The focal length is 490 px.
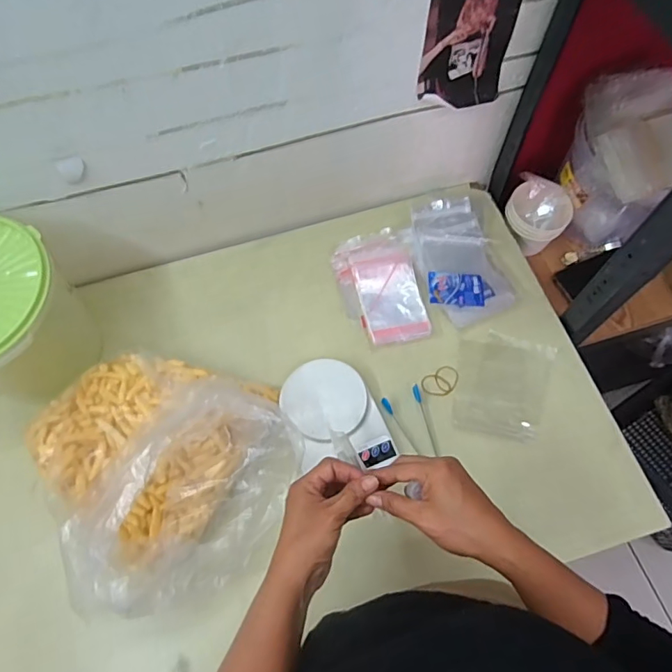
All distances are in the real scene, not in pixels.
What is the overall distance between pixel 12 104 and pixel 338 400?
1.690 feet

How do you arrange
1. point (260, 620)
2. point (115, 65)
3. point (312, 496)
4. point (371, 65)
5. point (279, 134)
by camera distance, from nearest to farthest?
point (260, 620), point (312, 496), point (115, 65), point (371, 65), point (279, 134)

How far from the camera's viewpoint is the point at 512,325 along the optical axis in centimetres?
76.0

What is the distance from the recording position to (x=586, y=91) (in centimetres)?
76.1

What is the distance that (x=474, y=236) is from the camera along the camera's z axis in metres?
0.788

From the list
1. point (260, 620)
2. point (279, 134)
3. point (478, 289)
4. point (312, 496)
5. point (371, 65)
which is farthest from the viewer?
point (478, 289)

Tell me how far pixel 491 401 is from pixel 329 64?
1.636ft

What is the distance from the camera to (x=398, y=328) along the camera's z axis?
75.0 cm

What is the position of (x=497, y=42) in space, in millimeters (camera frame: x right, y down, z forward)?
(204, -370, 615)

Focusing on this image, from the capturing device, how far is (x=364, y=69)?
0.606m

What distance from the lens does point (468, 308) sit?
729 mm

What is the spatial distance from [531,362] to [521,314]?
8.4 centimetres

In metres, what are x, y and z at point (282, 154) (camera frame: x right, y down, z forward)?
(-0.078, -0.262, 0.703)

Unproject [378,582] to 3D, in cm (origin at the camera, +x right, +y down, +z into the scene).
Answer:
(5.2, 30.7, 60.8)

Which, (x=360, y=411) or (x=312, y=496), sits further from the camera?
(x=360, y=411)

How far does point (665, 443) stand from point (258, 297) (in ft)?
4.180

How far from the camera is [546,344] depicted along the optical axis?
736 mm

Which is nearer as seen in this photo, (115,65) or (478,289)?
(115,65)

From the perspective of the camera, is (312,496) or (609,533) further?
(609,533)

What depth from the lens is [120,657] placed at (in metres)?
0.598

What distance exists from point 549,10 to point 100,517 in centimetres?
78.7

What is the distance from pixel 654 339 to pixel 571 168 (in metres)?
0.727

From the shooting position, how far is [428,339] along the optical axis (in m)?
0.748
